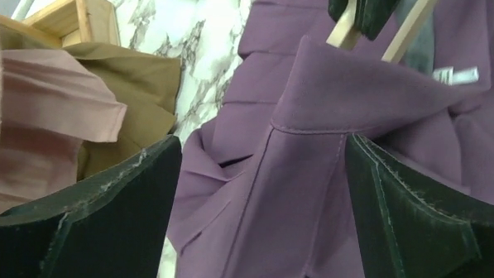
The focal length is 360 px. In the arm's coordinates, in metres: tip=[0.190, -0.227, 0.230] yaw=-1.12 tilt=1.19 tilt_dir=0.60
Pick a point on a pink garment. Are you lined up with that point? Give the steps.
Pink garment: at (19, 103)
Spot straight below the gripper: (352, 177)
Gap right in the image ≈ -0.176 m
Gap up in the image ≈ 0.038 m
Image right, in the arm's axes = (cos(yaw), sin(yaw)) = (cos(-1.12), sin(-1.12)) = (0.436, -0.900)
Image up, in the arm's axes = (-sin(yaw), cos(yaw)) = (0.900, 0.436)
Move = gap right × image right + gap up × image up = -0.176 × (0.436, -0.900) + 0.038 × (0.900, 0.436) = (-0.043, 0.175) m
Goal = tip + move = (0.190, -0.227) + (-0.043, 0.175) = (0.147, -0.052) m
Distance to move = √((-0.043)² + 0.175²) = 0.180 m
Lined up (within 0.02 m)? 0.180 ≥ 0.02, so no
